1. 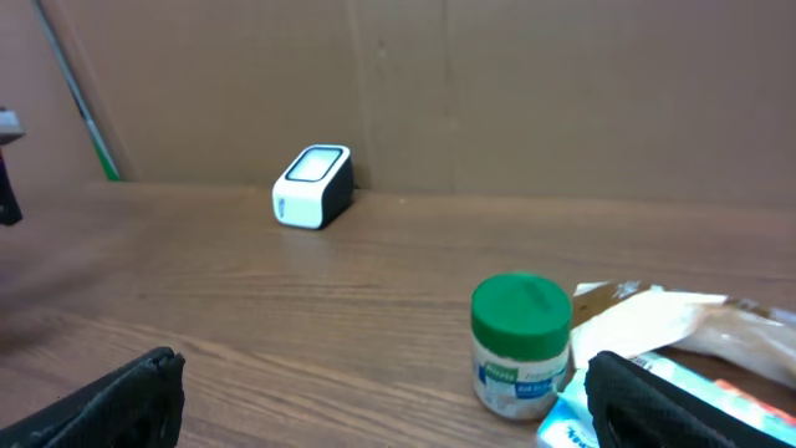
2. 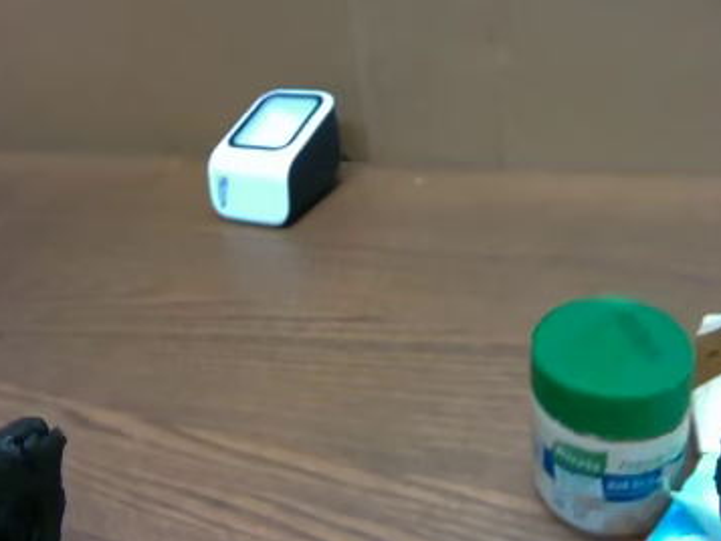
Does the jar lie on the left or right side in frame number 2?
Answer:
Right
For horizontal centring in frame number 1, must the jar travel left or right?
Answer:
Left
